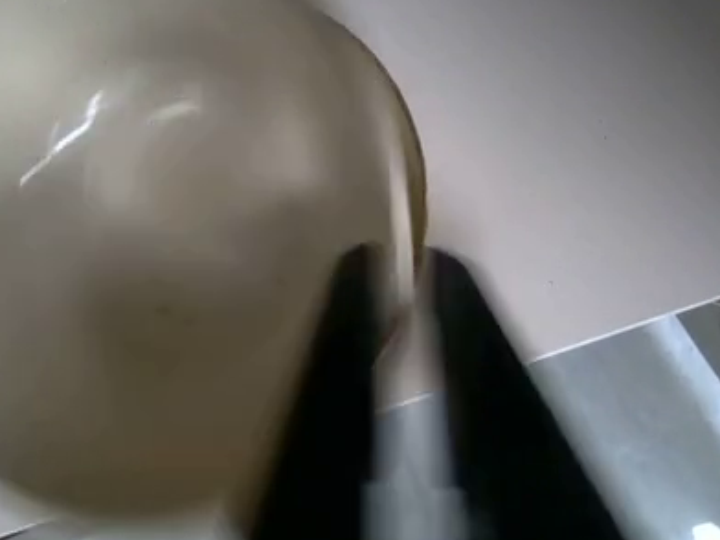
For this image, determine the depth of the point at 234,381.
Roughly 180 millimeters from the viewpoint.

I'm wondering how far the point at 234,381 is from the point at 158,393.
The distance is about 24 millimeters.

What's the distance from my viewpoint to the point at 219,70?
173 millimeters, roughly.

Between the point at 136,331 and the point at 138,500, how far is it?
50 millimeters or so.

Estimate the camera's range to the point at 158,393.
Around 181 millimeters.

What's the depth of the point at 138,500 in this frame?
Approximately 162 millimeters.

